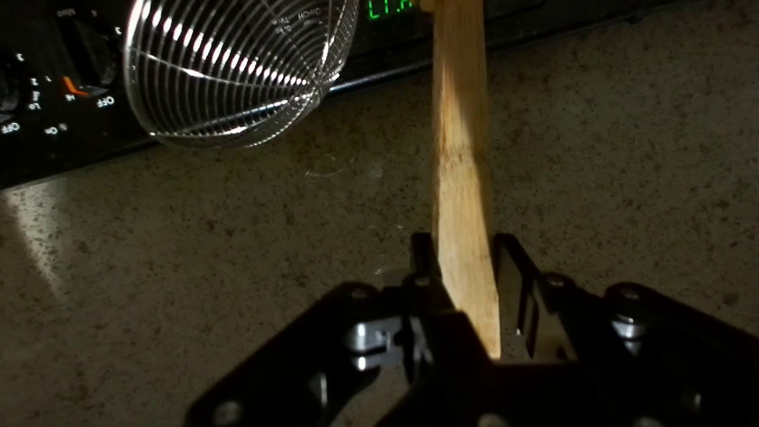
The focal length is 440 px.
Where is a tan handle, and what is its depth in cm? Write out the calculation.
Position in the image: (462, 199)
Endpoints: (434, 180), (490, 177)
Apparent span = √((490 - 434)² + (180 - 177)²) = 56 px
Real span ≈ 2.3 cm
Distance = focal length × real span / apparent span = 440 × 2.3 / 56 = 18.1 cm
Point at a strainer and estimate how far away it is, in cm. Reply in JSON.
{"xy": [233, 61], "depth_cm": 32.5}
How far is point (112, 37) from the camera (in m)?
0.31
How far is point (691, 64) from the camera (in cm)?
46.7
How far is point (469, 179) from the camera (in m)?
0.17
